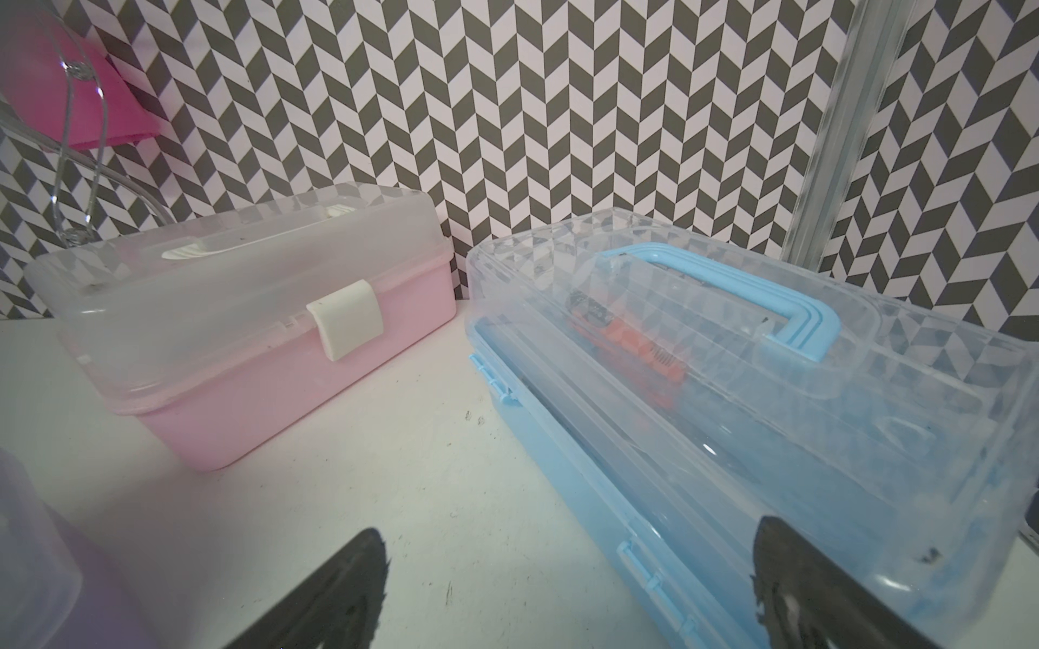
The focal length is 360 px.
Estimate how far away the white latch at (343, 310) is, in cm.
30.6
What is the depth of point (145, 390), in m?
0.225
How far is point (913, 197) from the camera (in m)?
0.343
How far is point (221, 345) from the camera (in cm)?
25.4
